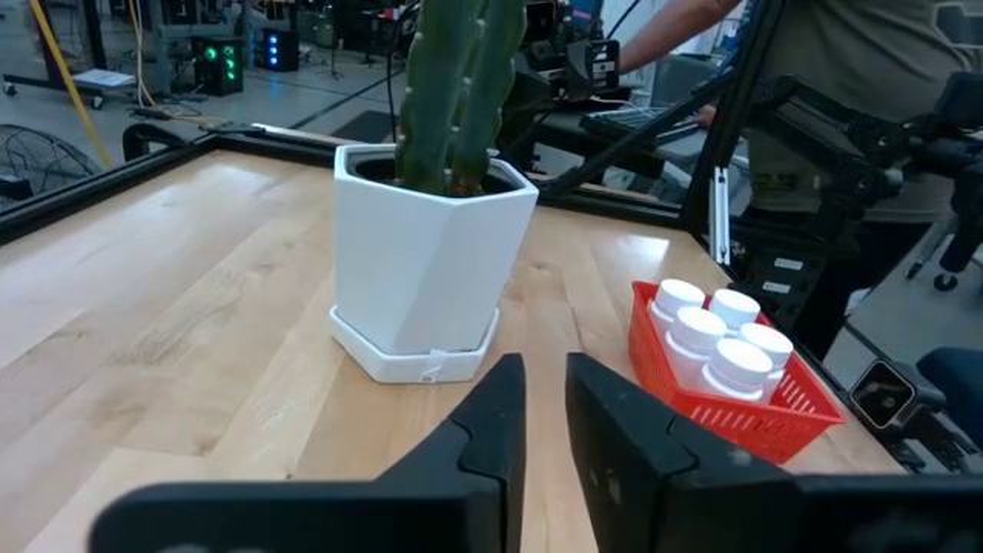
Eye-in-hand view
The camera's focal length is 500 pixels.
I'd like to know the width of the round cap @ <698, 329>. Answer in cm. Return JSON.

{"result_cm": 3.1}

Estimate the real-world distance between the round cap @ <698, 329> and the cactus @ <472, 29>. Answer in cm. Return JSON.

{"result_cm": 24.5}

